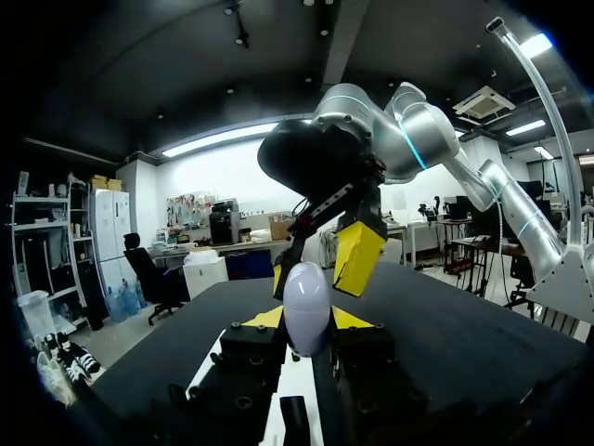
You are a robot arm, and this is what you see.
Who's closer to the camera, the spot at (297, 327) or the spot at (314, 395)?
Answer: The nearer one is the spot at (297, 327).
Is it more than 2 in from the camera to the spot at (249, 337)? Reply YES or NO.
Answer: YES
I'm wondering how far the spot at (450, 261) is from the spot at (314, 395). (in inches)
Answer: They're about 120.0 in apart.
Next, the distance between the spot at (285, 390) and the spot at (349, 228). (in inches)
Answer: It comes to 7.6 in.
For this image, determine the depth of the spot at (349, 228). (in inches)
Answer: Maybe 4.6 in.
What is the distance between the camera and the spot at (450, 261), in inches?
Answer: I'd estimate 93.2 in.
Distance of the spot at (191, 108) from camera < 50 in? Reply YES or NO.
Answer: NO
